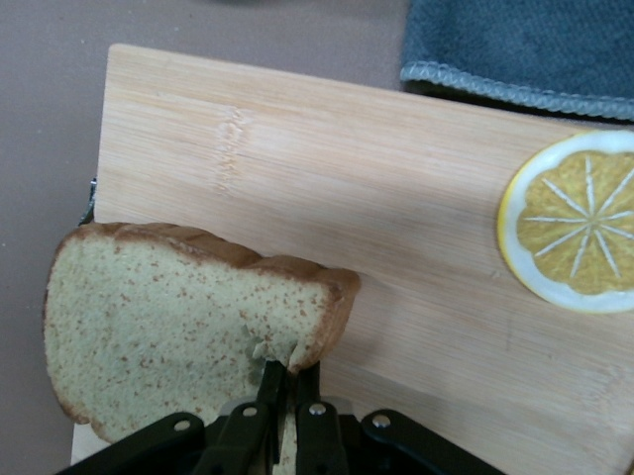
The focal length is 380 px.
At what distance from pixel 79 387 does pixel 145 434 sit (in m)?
0.101

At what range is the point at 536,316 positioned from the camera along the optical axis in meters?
0.134

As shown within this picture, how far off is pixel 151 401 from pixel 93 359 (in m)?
0.034

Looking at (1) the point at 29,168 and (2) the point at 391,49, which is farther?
(1) the point at 29,168

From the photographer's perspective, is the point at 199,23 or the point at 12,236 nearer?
the point at 199,23

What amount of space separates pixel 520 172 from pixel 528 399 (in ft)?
0.269

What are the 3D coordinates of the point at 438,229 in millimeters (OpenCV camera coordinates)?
(44, -4, 140)

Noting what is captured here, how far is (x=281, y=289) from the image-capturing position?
142mm

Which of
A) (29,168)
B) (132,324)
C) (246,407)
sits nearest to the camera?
(246,407)

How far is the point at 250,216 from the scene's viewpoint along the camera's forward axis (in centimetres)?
16.2

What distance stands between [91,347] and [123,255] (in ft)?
0.161

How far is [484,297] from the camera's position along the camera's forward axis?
5.44 inches

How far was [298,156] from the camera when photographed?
5.99 inches

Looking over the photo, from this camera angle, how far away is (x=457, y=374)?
0.476 ft

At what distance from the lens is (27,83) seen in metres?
0.203

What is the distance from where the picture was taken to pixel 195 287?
15.3cm

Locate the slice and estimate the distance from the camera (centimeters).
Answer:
(179, 327), 15.7 centimeters

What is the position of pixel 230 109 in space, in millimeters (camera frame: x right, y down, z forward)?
(-37, -54, 158)
